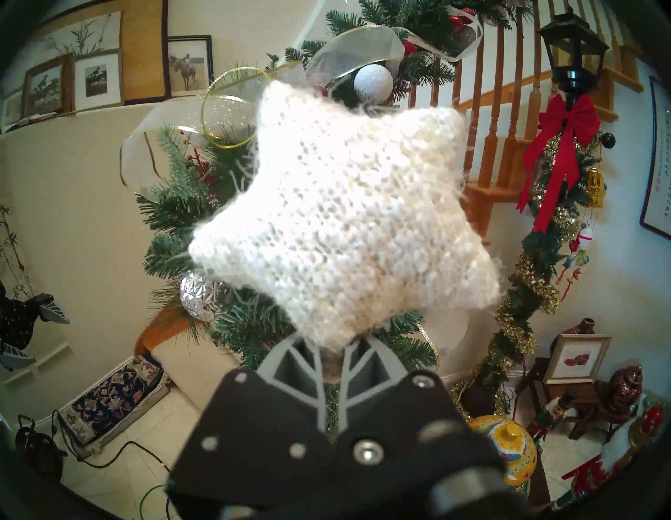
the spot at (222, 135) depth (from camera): 260 millimetres
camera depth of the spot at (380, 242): 81 millimetres
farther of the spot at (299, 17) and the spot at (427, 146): The spot at (299, 17)
